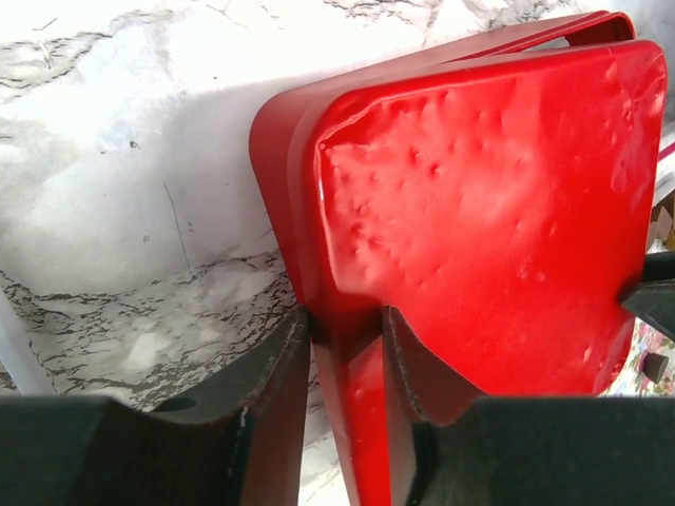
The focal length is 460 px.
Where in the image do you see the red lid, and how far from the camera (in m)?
[486, 211], 0.159 m

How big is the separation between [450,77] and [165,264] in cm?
11.6

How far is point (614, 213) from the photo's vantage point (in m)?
0.203

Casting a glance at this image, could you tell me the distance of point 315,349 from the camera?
0.514 feet

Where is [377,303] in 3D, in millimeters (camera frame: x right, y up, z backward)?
(13, -16, -144)

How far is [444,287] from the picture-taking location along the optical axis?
0.158 meters

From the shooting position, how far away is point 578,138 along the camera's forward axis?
6.88 inches

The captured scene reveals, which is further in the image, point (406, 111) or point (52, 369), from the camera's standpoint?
point (52, 369)

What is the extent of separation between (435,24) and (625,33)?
0.314 ft

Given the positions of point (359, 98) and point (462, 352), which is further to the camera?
point (462, 352)

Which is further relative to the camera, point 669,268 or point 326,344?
point 669,268

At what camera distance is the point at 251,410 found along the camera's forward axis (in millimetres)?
76

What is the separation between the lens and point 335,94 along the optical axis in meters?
0.129

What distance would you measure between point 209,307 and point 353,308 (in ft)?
0.225

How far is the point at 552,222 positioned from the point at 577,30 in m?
0.092

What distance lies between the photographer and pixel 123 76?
0.147 meters

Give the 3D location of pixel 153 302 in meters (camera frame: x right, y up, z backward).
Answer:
(-0.066, -0.018, -0.169)

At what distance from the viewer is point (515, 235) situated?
171 mm
